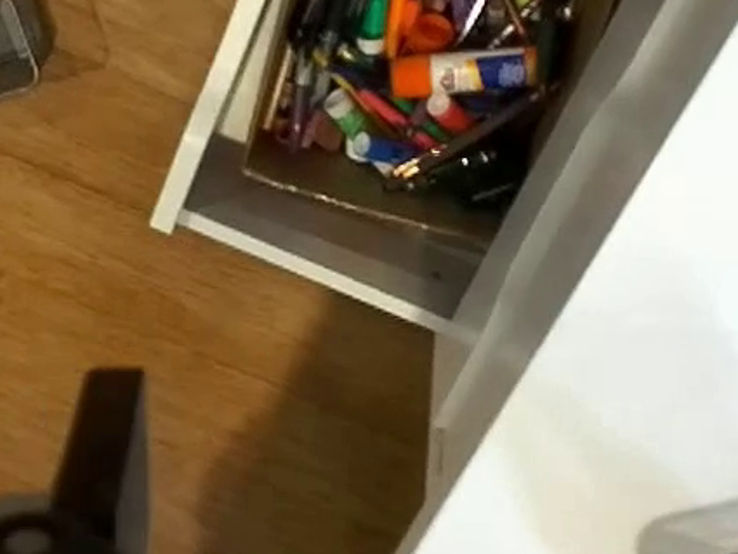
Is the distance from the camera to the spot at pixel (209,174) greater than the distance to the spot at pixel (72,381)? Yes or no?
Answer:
No.
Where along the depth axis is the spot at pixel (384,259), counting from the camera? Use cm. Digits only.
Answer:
90.9
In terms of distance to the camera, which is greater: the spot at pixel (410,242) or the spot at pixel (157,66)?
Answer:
spot at pixel (157,66)
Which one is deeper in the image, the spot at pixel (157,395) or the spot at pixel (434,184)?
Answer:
spot at pixel (157,395)
